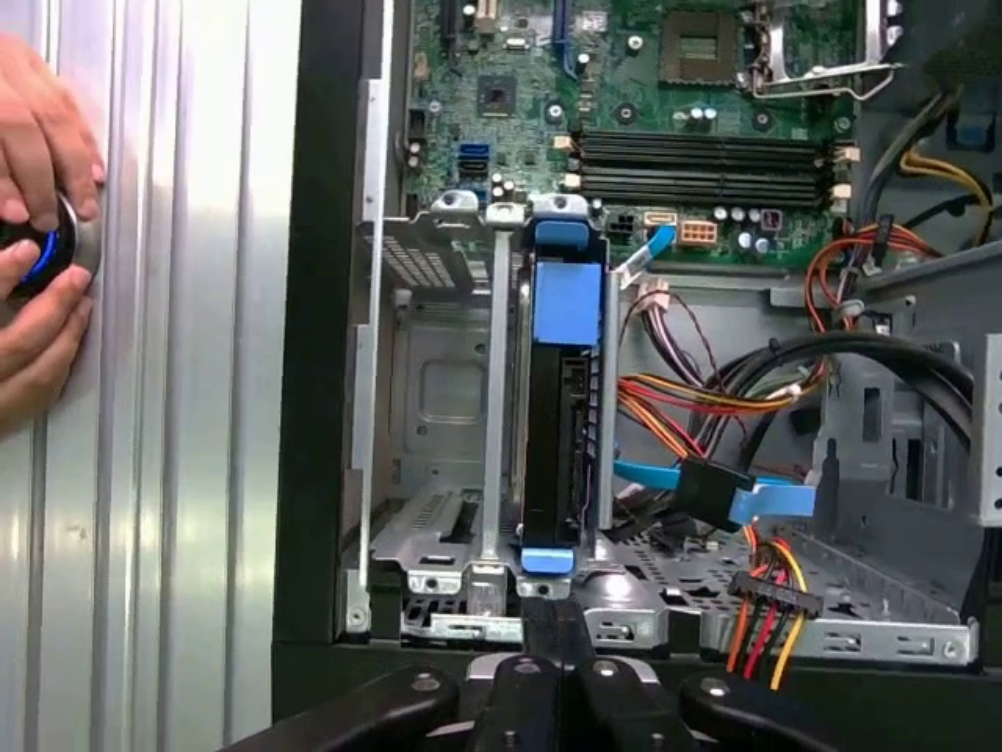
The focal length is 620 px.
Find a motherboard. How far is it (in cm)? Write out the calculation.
Pixel: (620, 102)
Edges: (407, 111), (850, 138)
Span in the image = sqrt((850 - 407)^2 + (138 - 111)^2) = 444 px
Physical span ≈ 24.5 cm
Depth = focal length * physical span / span in the image = 620 * 24.5 / 444 = 34.2 cm
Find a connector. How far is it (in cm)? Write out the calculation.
Pixel: (746, 586)
Edges: (732, 581), (821, 611)
Span in the image = sqrt((821 - 732)^2 + (611 - 581)^2) = 94 px
Physical span ≈ 2.5 cm
Depth = focal length * physical span / span in the image = 620 * 2.5 / 94 = 16.5 cm
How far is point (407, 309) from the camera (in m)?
0.358
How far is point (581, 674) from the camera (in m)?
0.115
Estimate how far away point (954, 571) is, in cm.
25.2
